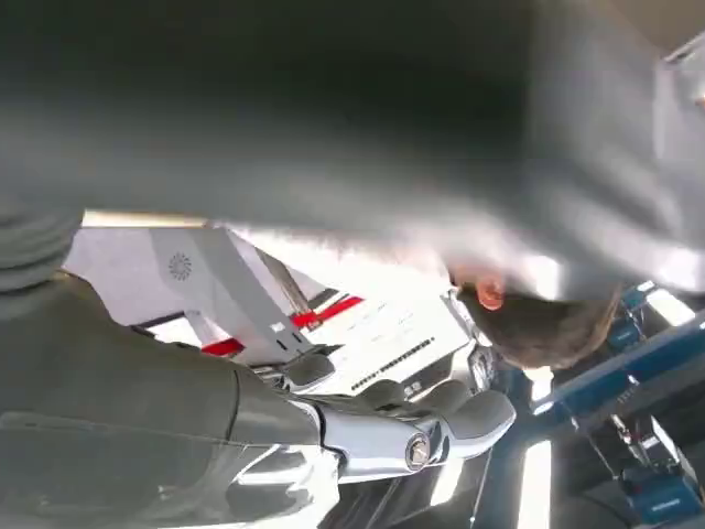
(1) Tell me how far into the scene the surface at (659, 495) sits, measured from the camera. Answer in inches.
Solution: 78.9 inches
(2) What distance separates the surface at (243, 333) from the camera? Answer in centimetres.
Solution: 162.6 centimetres
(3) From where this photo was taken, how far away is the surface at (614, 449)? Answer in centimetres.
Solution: 228.6 centimetres
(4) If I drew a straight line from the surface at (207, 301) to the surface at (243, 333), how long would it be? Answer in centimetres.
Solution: 17.6 centimetres
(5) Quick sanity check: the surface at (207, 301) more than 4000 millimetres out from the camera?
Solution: nope
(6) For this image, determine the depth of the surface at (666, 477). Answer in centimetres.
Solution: 201.4 centimetres
